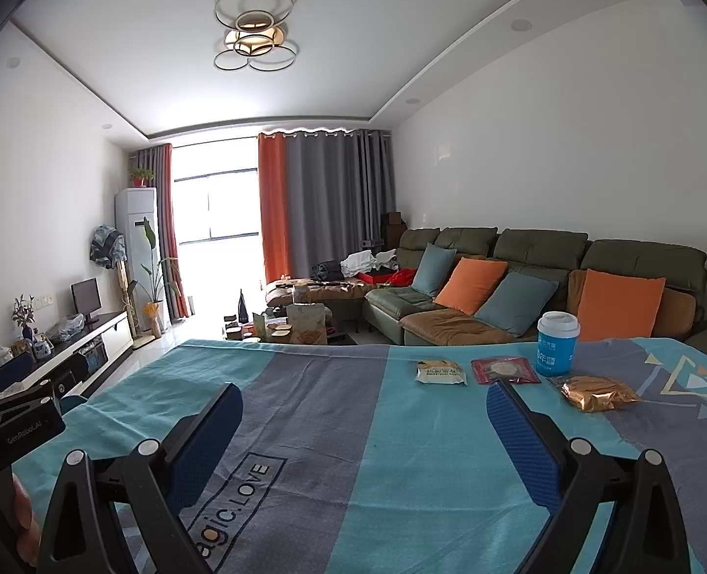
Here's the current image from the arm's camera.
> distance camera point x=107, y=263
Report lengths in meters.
2.33
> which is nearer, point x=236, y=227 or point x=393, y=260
point x=393, y=260
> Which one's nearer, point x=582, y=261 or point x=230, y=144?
point x=582, y=261
